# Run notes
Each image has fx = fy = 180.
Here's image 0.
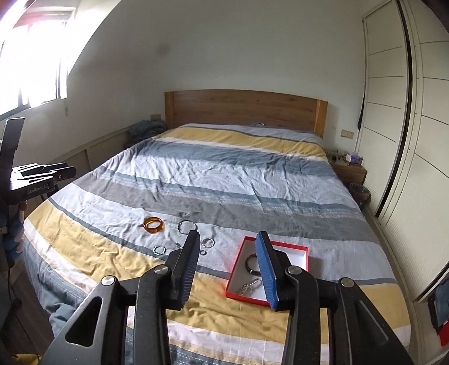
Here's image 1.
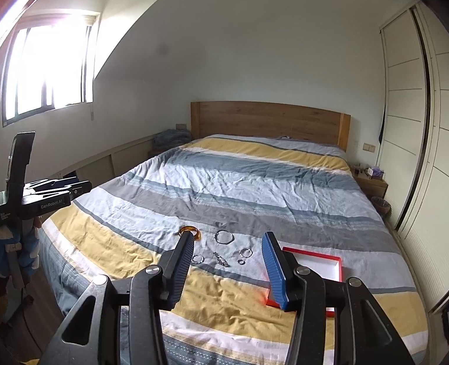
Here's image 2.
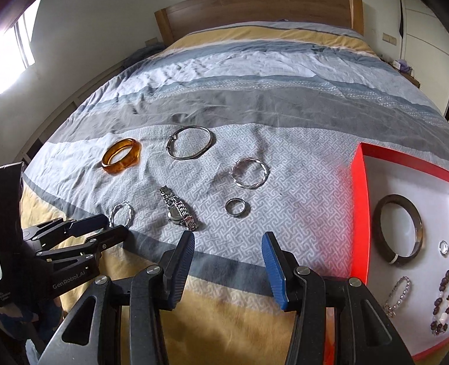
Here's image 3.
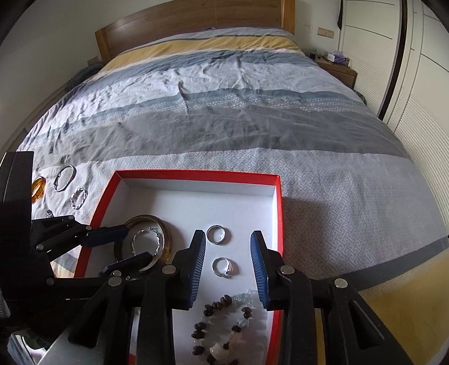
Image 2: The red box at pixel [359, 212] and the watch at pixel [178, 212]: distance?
0.6 feet
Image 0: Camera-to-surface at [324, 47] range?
4.4 feet
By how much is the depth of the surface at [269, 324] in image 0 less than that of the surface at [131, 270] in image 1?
0.5 feet
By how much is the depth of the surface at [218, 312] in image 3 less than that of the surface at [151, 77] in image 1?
5.6 feet
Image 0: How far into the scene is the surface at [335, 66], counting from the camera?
4.6 feet
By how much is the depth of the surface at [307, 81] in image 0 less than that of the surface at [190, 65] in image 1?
1.1 feet
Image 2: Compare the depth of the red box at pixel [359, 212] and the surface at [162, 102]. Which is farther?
the surface at [162, 102]
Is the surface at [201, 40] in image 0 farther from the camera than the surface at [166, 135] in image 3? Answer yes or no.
yes
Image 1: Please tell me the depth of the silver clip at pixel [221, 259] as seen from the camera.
1.8 feet
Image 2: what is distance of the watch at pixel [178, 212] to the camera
0.6 feet
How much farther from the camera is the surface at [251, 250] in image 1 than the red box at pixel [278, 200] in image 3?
1.3 feet
